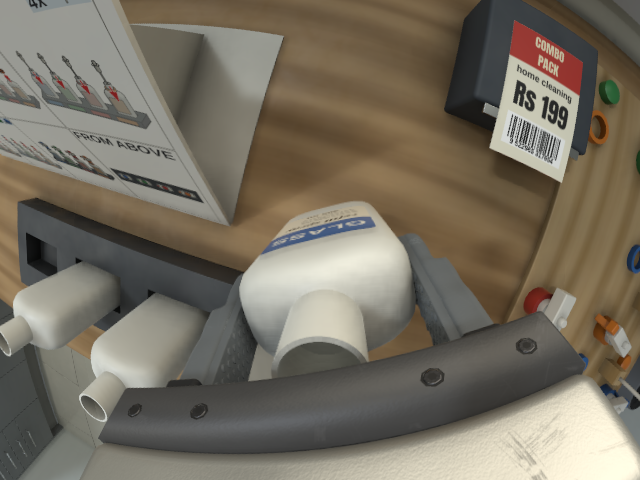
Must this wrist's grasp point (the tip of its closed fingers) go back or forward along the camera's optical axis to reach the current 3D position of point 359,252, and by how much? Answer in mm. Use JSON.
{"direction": "back", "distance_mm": 47}

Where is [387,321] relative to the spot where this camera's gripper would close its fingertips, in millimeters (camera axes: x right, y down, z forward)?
(19, 13, -46)

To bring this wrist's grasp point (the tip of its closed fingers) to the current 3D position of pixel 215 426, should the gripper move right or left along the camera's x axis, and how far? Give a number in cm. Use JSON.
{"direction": "left", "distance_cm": 2.6}

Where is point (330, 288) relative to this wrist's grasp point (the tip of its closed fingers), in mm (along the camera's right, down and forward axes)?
(-1, 0, -52)

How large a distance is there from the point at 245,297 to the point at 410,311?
0.061 m

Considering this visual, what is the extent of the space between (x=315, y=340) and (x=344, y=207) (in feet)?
0.447

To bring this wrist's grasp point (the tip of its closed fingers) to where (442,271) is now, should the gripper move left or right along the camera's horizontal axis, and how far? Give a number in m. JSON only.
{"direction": "right", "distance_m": 0.039}

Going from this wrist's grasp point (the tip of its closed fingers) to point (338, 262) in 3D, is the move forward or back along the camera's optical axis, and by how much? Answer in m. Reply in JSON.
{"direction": "back", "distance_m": 0.049}

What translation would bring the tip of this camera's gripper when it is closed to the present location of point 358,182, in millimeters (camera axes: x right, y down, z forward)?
(31, -69, 132)

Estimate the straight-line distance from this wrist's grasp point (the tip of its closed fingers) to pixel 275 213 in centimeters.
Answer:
15.7

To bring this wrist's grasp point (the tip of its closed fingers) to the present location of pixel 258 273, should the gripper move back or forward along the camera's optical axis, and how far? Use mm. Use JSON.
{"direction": "back", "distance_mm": 39}

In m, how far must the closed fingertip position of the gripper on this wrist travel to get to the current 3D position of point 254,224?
0.165

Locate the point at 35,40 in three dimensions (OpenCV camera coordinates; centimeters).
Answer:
(-12.8, -9.0, 7.7)

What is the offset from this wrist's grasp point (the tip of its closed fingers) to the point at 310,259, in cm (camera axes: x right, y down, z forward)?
(-0.8, -0.9, -4.5)

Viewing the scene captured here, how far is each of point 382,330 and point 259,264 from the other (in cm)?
5.2

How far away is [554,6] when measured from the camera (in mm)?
217

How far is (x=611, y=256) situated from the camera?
272 mm

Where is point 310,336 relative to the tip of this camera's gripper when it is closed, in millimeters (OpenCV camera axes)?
(-7, 7, -80)

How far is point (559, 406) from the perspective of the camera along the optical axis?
0.036 m

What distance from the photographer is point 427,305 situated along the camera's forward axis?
97 mm
